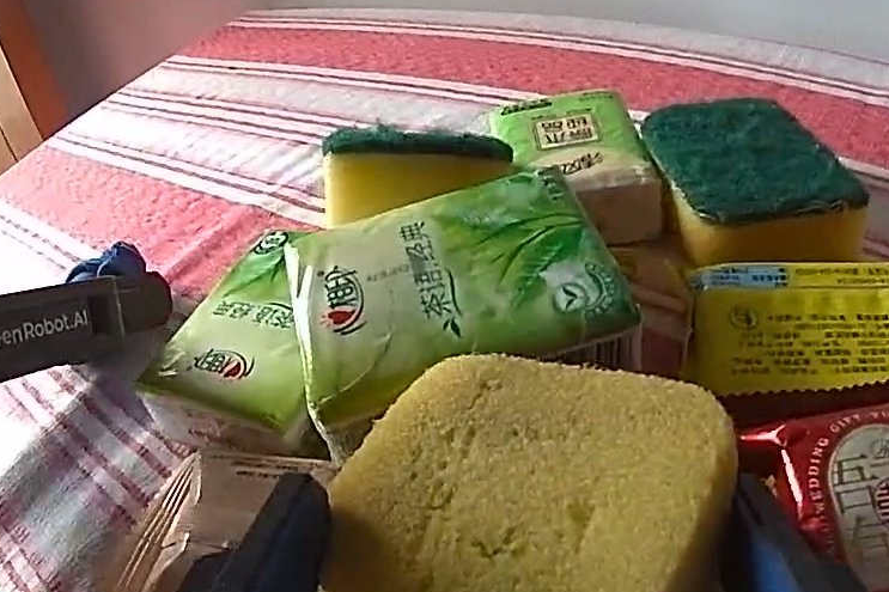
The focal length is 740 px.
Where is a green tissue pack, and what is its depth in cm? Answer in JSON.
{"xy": [485, 267], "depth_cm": 16.0}
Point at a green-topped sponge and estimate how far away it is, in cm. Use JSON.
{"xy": [757, 191], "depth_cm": 20.1}
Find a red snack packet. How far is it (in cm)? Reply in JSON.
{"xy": [864, 477], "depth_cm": 12.9}
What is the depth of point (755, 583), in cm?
9.3
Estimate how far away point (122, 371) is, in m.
0.226
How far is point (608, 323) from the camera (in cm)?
15.2
